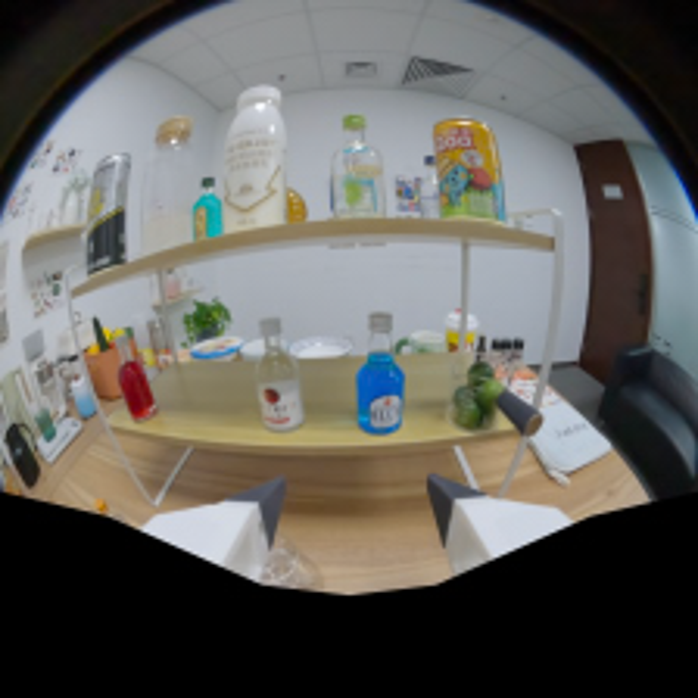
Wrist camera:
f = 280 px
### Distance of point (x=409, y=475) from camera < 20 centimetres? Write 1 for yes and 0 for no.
0

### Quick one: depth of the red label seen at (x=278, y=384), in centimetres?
21.6 centimetres

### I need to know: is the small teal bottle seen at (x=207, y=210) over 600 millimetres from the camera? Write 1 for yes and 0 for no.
0

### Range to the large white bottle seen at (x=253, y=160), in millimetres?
154 millimetres

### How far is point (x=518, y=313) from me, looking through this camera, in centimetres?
204.7 centimetres

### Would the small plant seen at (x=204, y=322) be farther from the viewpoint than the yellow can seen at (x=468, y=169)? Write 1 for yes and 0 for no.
1

